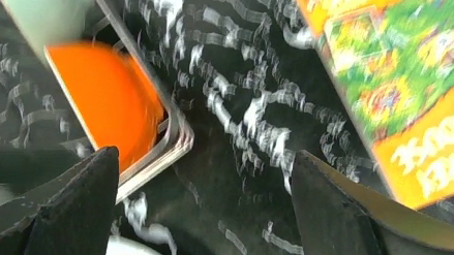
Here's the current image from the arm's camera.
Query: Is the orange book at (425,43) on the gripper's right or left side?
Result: Right.
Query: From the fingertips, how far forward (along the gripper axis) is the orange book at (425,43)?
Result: About 0.148 m.
